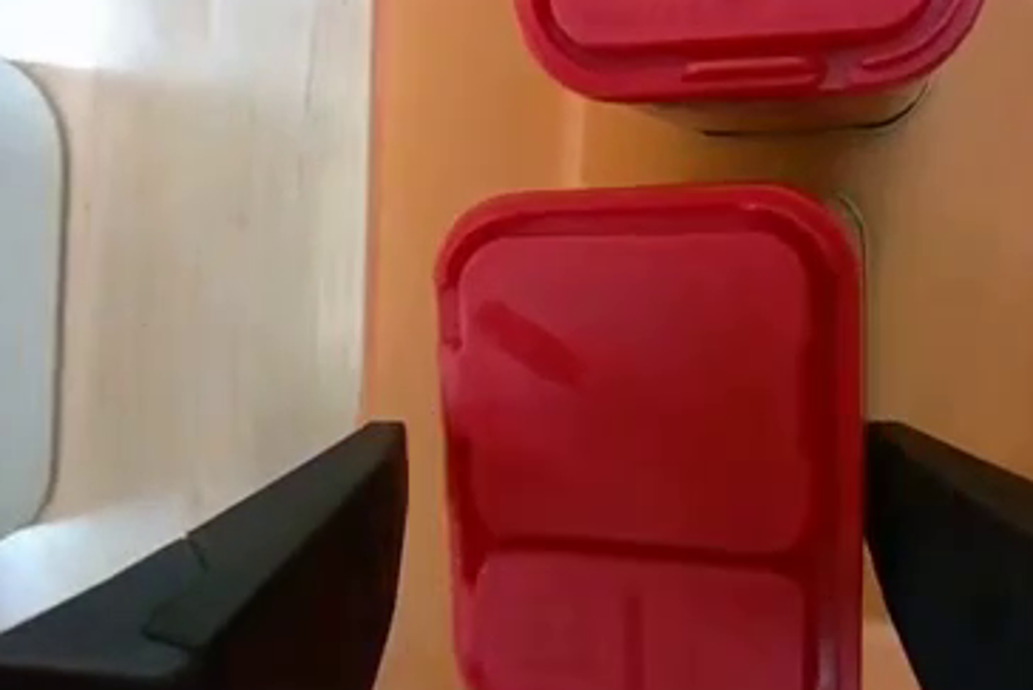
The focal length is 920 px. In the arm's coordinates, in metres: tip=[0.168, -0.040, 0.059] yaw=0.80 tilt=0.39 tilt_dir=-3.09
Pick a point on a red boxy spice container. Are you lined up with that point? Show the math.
Red boxy spice container: at (648, 308)
Spot straight below the gripper: (638, 458)
Error right in the image ~ 0.004 m
Error up in the image ~ 0.019 m
Image right, in the arm's axes = (cos(yaw), sin(yaw)) = (cos(0.80), sin(0.80)) = (0.697, 0.717)
Image up, in the arm's axes = (-sin(yaw), cos(yaw)) = (-0.717, 0.697)
Move = error right * image right + error up * image up = 0.004 * (0.697, 0.717) + 0.019 * (-0.717, 0.697) = (-0.011, 0.016) m
New position = tip + move = (0.168, -0.040) + (-0.011, 0.016) = (0.157, -0.024) m
Distance to move = sqrt((-0.011)**2 + 0.016**2) = 0.019 m
Lined up (within 0.02 m)? 0.019 < 0.02, so yes
